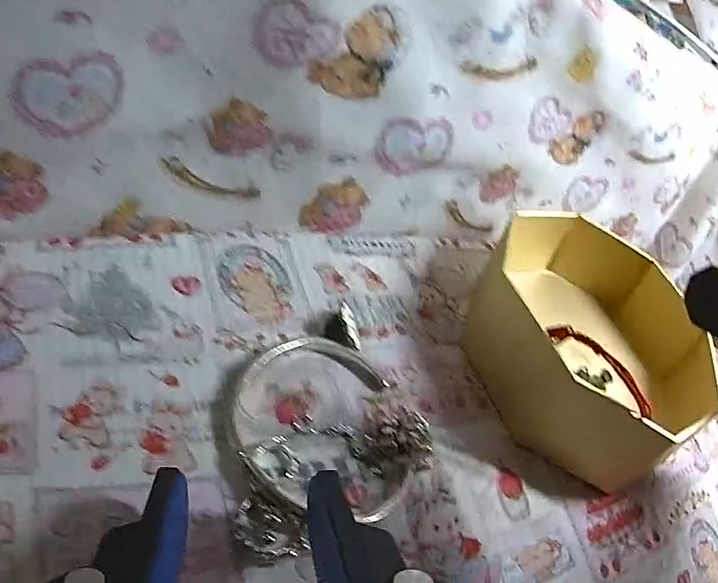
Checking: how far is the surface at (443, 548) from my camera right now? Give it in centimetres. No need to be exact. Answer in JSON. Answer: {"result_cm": 14}
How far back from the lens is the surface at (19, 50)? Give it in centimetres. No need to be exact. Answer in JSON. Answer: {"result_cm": 12}
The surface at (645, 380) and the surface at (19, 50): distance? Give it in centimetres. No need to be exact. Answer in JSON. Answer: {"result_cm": 30}
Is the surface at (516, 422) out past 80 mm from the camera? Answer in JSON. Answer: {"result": true}
